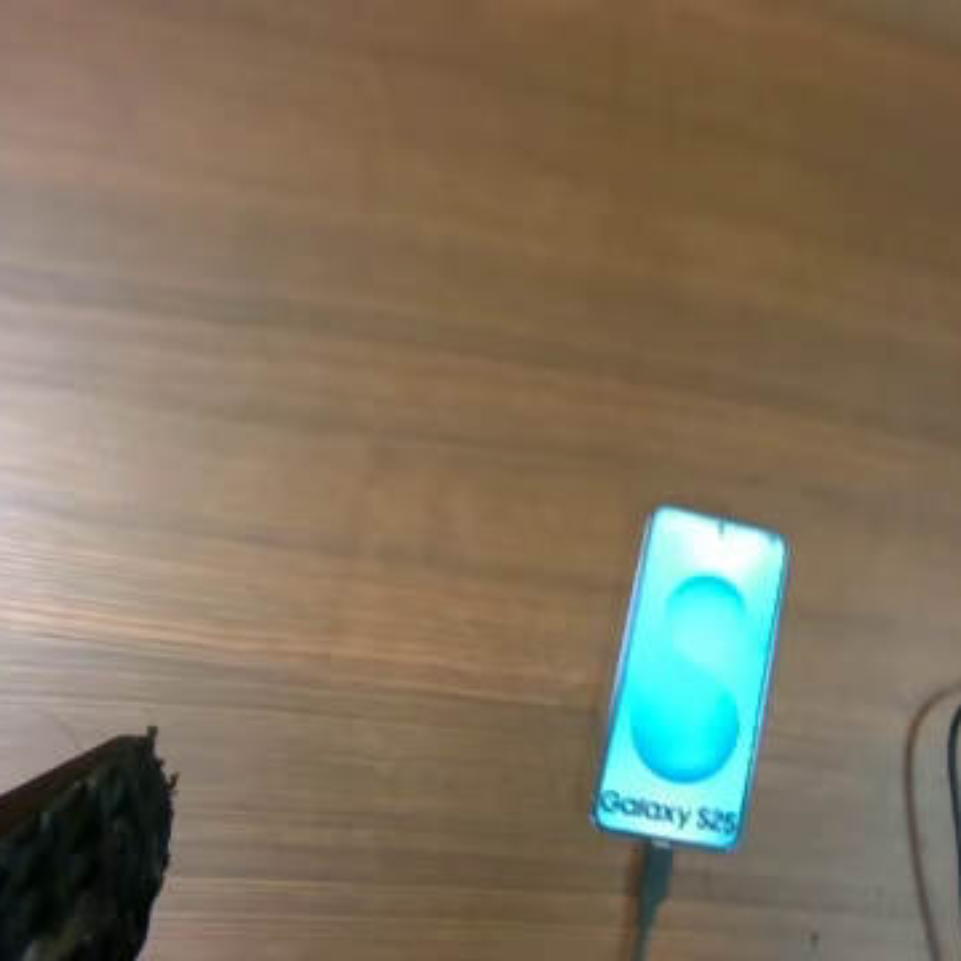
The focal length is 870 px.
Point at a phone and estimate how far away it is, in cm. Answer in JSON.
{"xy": [714, 561], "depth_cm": 40.7}
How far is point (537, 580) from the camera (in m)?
0.395
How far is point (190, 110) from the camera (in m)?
0.392
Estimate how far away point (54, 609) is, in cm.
34.7
